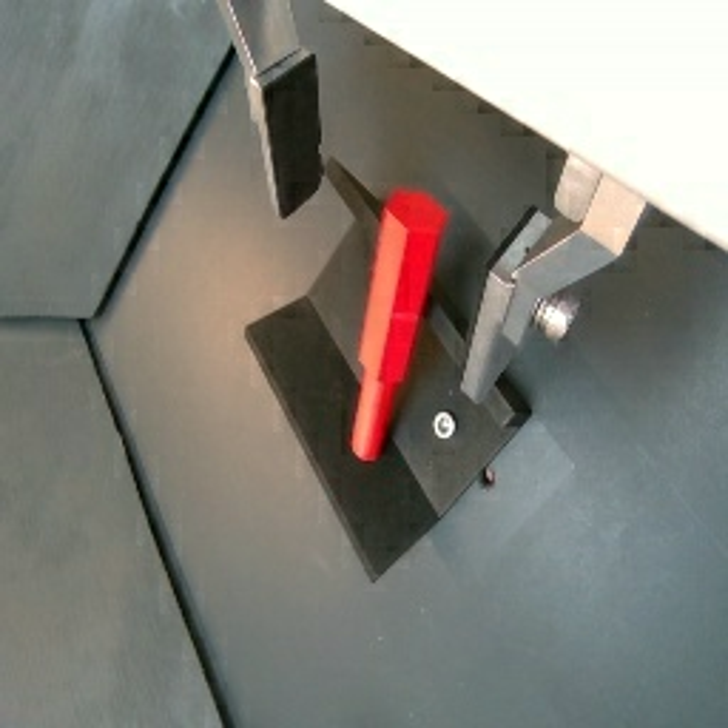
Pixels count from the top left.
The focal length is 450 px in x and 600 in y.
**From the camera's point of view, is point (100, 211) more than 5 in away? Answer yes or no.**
Yes

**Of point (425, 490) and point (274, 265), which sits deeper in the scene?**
Point (274, 265)

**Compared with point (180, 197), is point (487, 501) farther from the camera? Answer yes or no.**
No

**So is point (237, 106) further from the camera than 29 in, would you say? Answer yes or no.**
No

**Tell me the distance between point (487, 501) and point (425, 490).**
About 1.2 in

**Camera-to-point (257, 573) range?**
About 10.8 in

